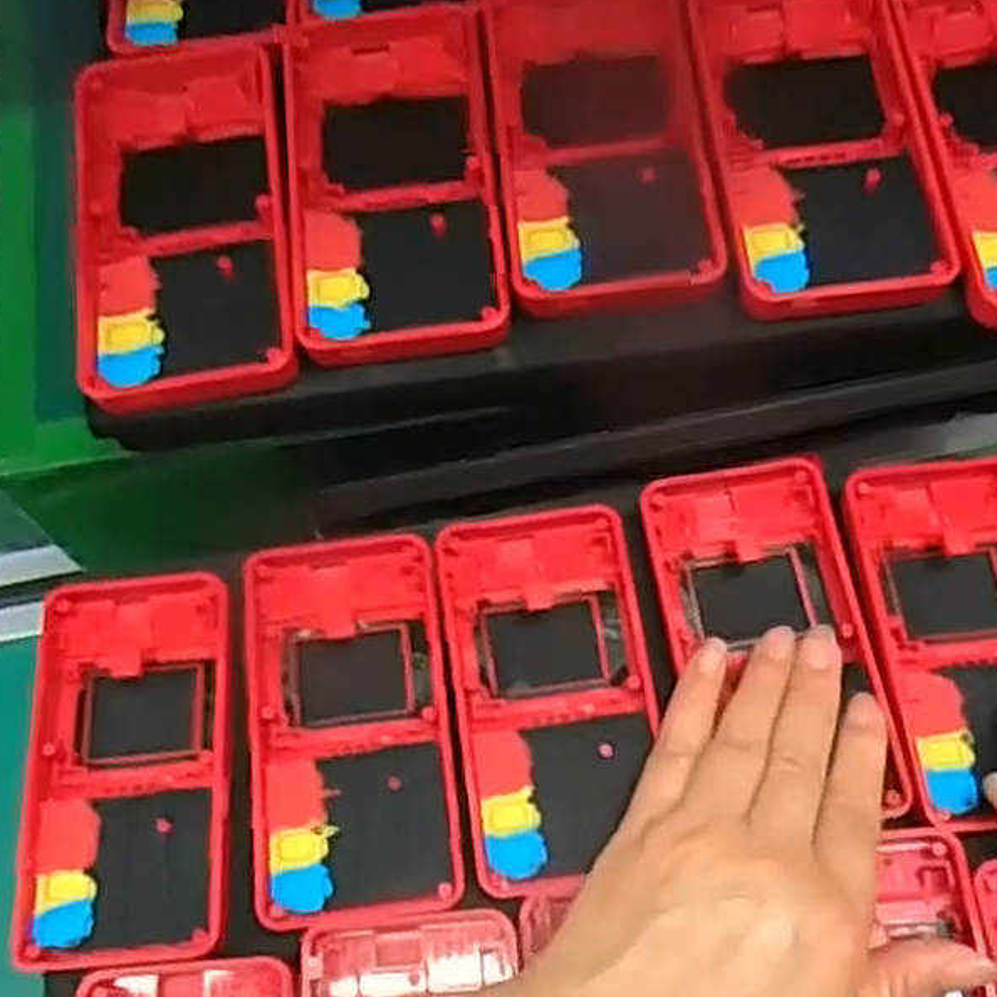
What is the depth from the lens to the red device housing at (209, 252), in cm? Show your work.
Edge pixels: (161, 50), (190, 405)
Actual span parallel to the image plane ≈ 11.0 cm
Span in pixels = sqrt((190 - 161)^2 + (405 - 50)^2) = 356 px
Focal length ≈ 1140 px
Depth = focal length * actual span / span in pixels = 1140 * 11.0 / 356 = 35.2 cm
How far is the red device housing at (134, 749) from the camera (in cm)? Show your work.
Edge pixels: (124, 578), (114, 967)
Actual span parallel to the image plane ≈ 12.3 cm
Span in pixels = sqrt((124 - 114)^2 + (967 - 578)^2) = 389 px
Depth = focal length * actual span / span in pixels = 1140 * 12.3 / 389 = 36.0 cm
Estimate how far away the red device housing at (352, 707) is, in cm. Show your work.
Edge pixels: (324, 543), (362, 920)
Actual span parallel to the image plane ≈ 11.9 cm
Span in pixels = sqrt((362 - 324)^2 + (920 - 543)^2) = 379 px
Depth = focal length * actual span / span in pixels = 1140 * 11.9 / 379 = 35.8 cm
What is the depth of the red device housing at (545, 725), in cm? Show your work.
Edge pixels: (526, 514), (572, 881)
Actual span parallel to the image plane ≈ 11.9 cm
Span in pixels = sqrt((572 - 526)^2 + (881 - 514)^2) = 370 px
Depth = focal length * actual span / span in pixels = 1140 * 11.9 / 370 = 36.7 cm
